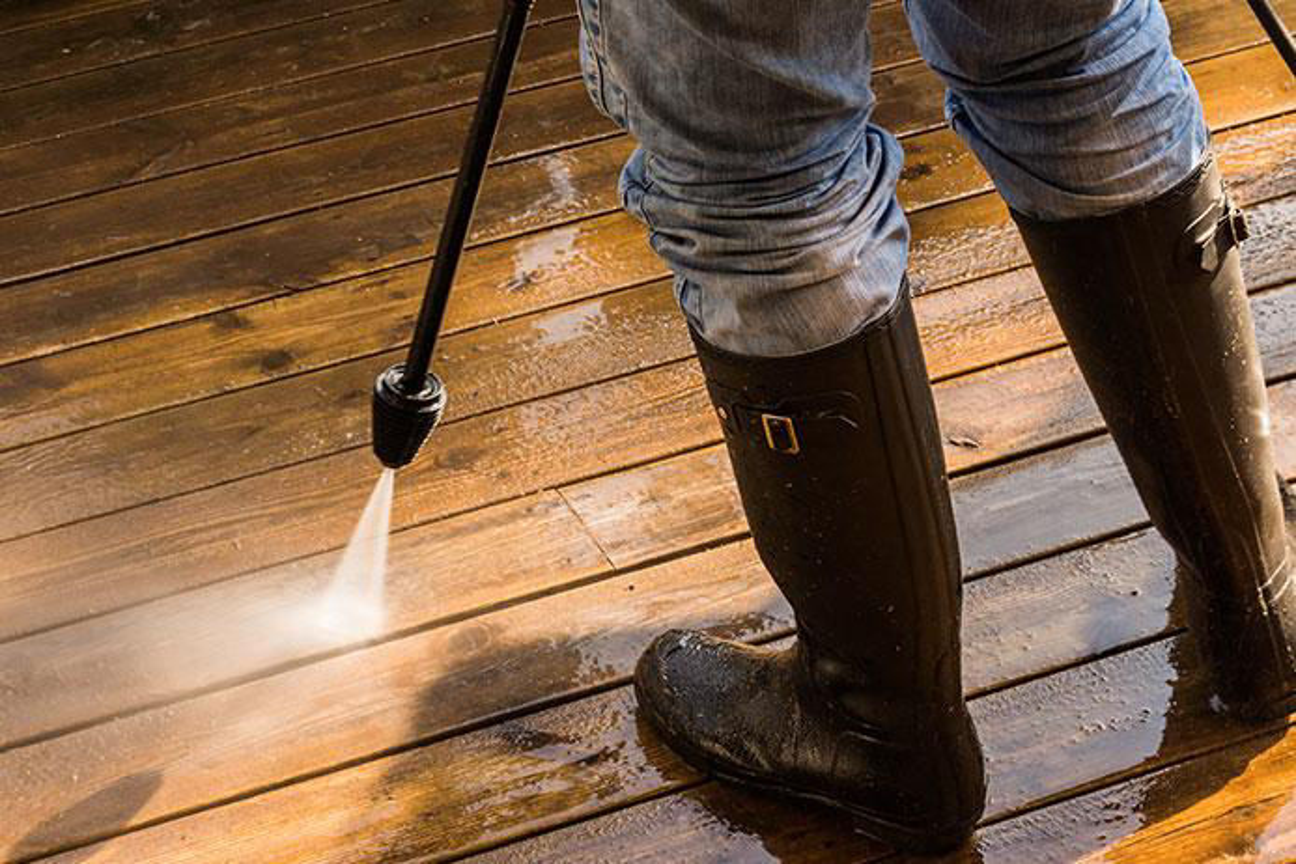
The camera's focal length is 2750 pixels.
Which is further off, the black spray nozzle @ (404, 415) or the rubber boot @ (843, 594)?
1) the rubber boot 2) the black spray nozzle
=> 2
What's the z-distance of the boot side strap @ (788, 420) from the camera?
1) 6 feet 2) 3 feet
=> 1
Does the black spray nozzle @ (404, 415) have a width larger than 0.07 feet?
1) No 2) Yes
=> 2
